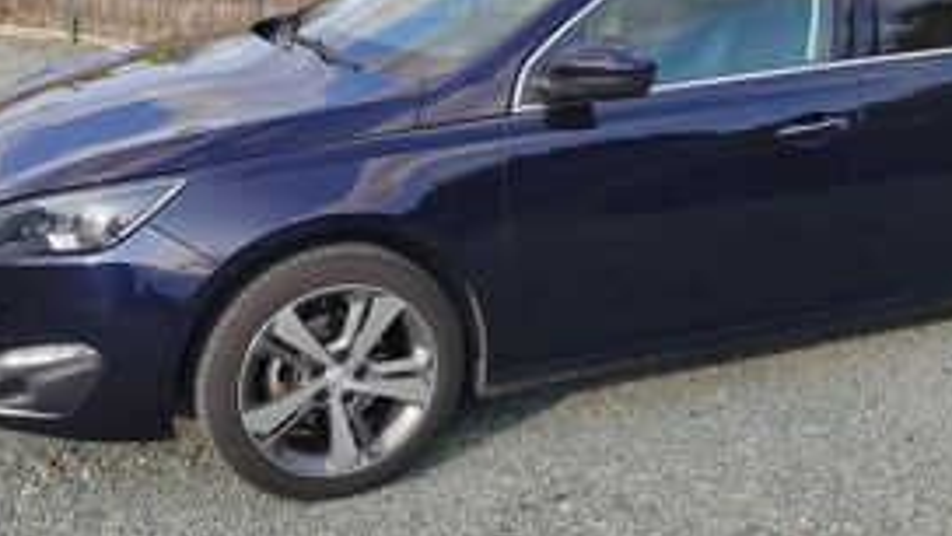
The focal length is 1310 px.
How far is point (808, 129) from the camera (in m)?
3.542
